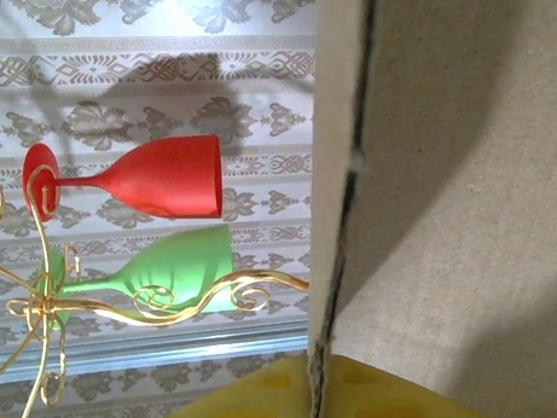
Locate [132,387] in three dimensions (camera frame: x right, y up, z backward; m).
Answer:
(-0.258, -0.316, -0.854)

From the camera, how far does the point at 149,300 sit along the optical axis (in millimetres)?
425

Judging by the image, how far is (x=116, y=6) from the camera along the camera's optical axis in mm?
421

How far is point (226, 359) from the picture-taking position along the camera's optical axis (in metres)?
0.890

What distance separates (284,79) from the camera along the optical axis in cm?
49.5

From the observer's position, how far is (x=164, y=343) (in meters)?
0.877

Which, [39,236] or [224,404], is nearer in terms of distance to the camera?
[224,404]

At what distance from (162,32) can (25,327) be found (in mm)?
603

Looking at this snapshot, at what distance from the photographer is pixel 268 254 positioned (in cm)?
73.2

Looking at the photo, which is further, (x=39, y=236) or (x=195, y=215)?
(x=39, y=236)

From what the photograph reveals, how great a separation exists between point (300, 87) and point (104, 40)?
19.6 cm

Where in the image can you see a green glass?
(162,263)

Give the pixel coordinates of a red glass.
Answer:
[162, 178]

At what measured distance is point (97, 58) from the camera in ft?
1.504

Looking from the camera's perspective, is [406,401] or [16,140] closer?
[406,401]

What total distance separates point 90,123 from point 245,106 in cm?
16.7

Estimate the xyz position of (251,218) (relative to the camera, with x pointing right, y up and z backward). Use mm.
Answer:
(-36, -12, -663)

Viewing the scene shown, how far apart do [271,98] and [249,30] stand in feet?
0.271

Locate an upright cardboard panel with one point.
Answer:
(502,156)

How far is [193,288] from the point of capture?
427 millimetres
